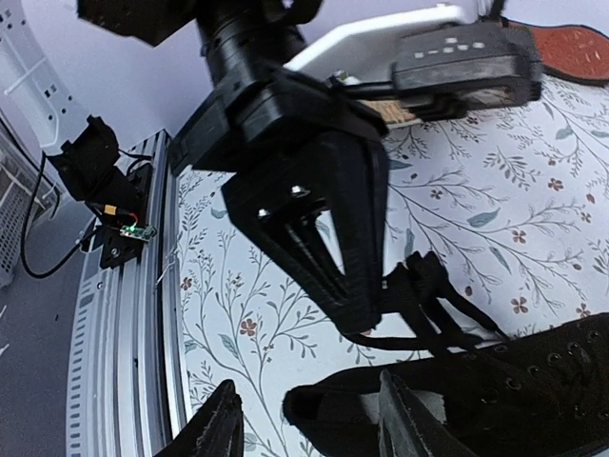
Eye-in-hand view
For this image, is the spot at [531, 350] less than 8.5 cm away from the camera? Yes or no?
no
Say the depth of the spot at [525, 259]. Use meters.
0.216
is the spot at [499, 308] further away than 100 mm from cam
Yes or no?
yes
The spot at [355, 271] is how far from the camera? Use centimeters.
12.3
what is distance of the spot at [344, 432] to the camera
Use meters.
0.144
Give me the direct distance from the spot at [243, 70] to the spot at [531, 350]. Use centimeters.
19.8
